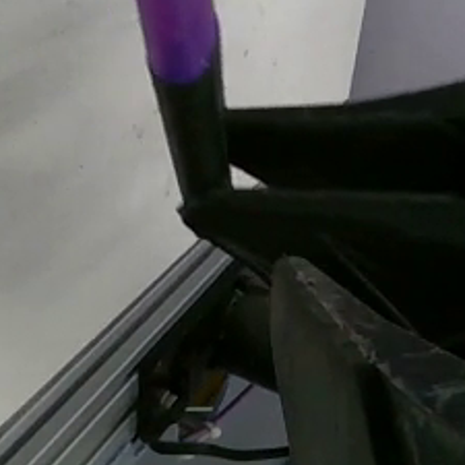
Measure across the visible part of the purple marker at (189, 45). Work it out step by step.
Real span: about 1.6 cm
Edges: (146, 53), (218, 41)
Apparent span = sqrt((218 - 146)^2 + (53 - 41)^2) = 73 px
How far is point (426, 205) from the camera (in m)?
0.21
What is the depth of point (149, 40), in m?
0.17
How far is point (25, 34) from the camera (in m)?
0.28
